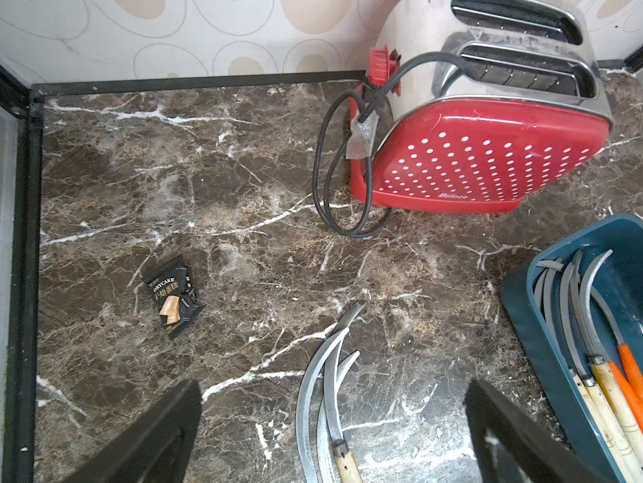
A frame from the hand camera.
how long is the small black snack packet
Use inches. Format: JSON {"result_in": 3}
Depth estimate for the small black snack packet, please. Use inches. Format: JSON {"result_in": 13}
